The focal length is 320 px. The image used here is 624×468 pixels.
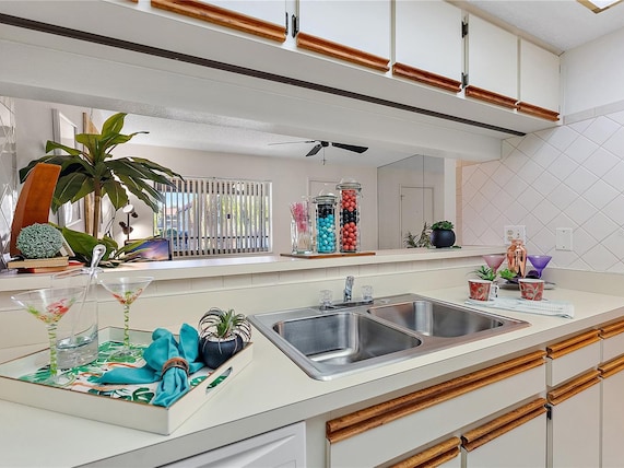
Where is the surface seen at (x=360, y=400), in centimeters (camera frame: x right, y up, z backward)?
(10, -36, -70)

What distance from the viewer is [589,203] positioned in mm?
1635

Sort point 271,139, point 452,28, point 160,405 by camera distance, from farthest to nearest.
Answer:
point 271,139, point 452,28, point 160,405

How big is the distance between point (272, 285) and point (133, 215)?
11.9 feet

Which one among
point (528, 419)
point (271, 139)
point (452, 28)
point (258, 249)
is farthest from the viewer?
point (258, 249)

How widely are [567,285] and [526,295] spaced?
0.49 m

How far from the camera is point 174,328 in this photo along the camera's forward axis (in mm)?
1042

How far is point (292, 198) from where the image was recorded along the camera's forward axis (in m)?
5.66

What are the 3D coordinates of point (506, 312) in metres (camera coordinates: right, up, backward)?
(0.76, -0.31, -1.27)

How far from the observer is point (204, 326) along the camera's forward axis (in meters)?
1.02

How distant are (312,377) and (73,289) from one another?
587 mm

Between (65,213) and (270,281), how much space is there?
1.26 meters

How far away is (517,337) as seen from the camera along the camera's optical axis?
98cm

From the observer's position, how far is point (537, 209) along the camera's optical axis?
1.84 metres

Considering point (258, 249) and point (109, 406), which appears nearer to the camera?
point (109, 406)

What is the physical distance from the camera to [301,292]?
4.28 feet

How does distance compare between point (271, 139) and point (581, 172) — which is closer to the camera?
point (581, 172)

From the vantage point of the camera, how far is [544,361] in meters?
1.07

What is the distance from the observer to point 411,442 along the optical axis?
782 mm

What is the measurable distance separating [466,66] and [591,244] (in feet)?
3.63

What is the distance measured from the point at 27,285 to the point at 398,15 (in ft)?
4.82

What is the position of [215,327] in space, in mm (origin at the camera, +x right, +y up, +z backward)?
(-246, -239, -812)

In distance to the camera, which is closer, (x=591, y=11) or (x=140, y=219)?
(x=591, y=11)
